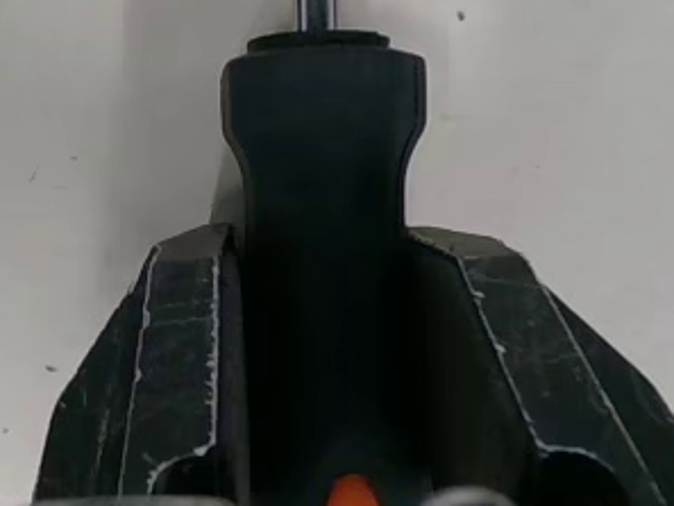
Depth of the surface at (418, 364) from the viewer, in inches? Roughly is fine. I'd estimate 4 inches.
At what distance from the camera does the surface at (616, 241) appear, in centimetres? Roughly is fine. The depth is 12 centimetres.
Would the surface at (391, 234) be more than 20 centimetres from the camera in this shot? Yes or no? no
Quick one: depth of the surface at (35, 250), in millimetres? Its depth is about 107 millimetres.
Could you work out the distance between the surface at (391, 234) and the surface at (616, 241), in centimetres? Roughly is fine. ~3 centimetres
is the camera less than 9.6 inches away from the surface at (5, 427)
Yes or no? yes
